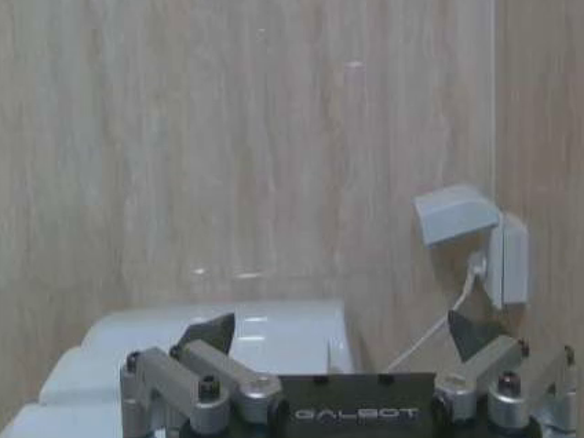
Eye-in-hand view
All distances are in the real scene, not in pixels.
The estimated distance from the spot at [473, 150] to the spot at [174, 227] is 21.4 inches.
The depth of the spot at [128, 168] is 32.9 inches.
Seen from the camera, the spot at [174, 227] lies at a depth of 33.1 inches.
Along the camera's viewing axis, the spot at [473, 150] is 29.3 inches out.
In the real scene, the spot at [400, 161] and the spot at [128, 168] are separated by 19.3 inches, point to point.
